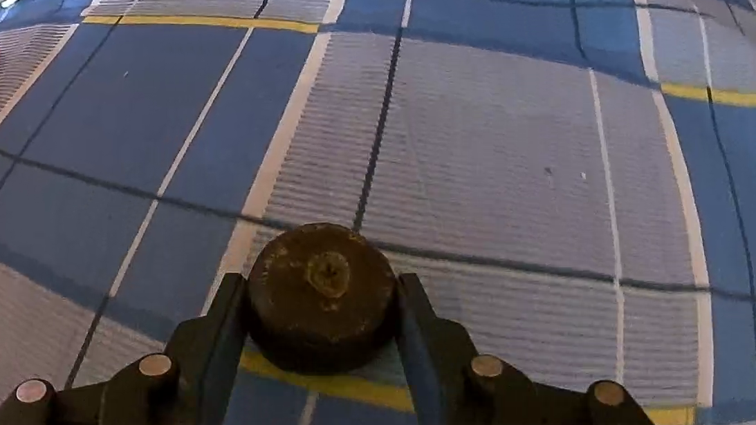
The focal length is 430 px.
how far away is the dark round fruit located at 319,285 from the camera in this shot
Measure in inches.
4.1
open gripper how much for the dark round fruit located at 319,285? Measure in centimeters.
3.7
